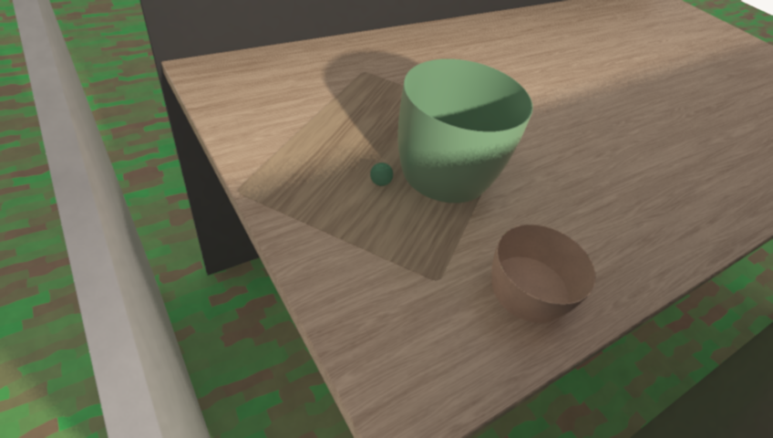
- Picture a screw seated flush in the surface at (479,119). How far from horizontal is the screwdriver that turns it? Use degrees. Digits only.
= 9
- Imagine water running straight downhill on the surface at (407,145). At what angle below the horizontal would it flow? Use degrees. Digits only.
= 84
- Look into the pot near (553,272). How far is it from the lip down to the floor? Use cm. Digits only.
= 6.2
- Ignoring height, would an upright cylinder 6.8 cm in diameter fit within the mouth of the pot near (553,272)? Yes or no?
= yes
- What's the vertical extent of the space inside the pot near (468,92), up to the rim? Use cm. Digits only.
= 16.0
